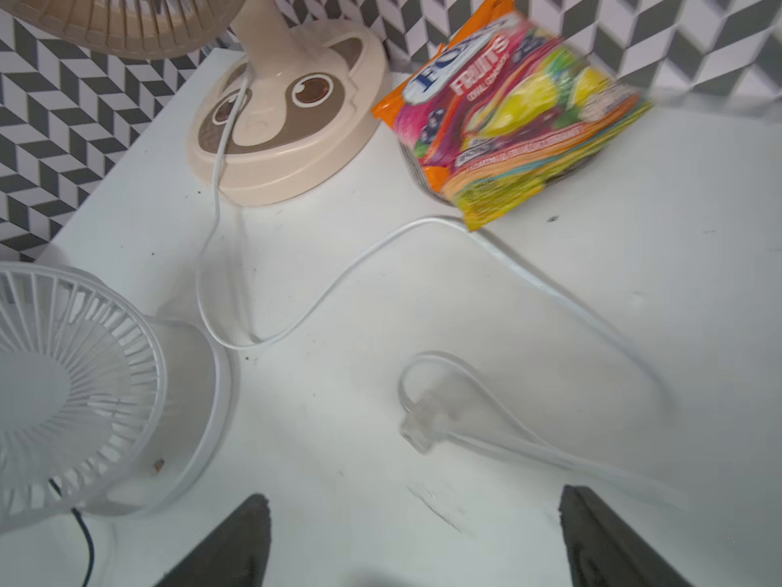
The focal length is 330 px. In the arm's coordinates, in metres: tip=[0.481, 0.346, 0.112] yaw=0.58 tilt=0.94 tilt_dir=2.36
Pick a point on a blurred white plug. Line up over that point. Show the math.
Blurred white plug: at (422, 418)
Spot straight below the gripper: (439, 488)
Gap right in the image ≈ -0.008 m
Gap up in the image ≈ 0.035 m
Image right, in the arm's axes = (cos(yaw), sin(yaw)) = (cos(0.58), sin(0.58)) = (0.836, 0.548)
Image up, in the arm's axes = (-sin(yaw), cos(yaw)) = (-0.548, 0.836)
Move = gap right · image right + gap up · image up = -0.008 · (0.836, 0.548) + 0.035 · (-0.548, 0.836) = (-0.026, 0.025) m
Target = tip + move = (0.481, 0.346) + (-0.026, 0.025) = (0.455, 0.371) m
Length of the move = √((-0.026)² + 0.025²) = 0.036 m
Lined up before the move (within 0.02 m)? 0.036 ≥ 0.02, so no
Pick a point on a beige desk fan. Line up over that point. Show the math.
Beige desk fan: at (283, 120)
Spot straight below the gripper: (439, 488)
Gap right in the image ≈ -0.118 m
Gap up in the image ≈ 0.281 m
Image right, in the arm's axes = (cos(yaw), sin(yaw)) = (cos(0.58), sin(0.58)) = (0.836, 0.548)
Image up, in the arm's axes = (-sin(yaw), cos(yaw)) = (-0.548, 0.836)
Move = gap right · image right + gap up · image up = -0.118 · (0.836, 0.548) + 0.281 · (-0.548, 0.836) = (-0.253, 0.170) m
Target = tip + move = (0.481, 0.346) + (-0.253, 0.170) = (0.228, 0.516) m
Length of the move = √((-0.253)² + 0.170²) = 0.305 m
Lined up before the move (within 0.02 m)? 0.305 ≥ 0.02, so no
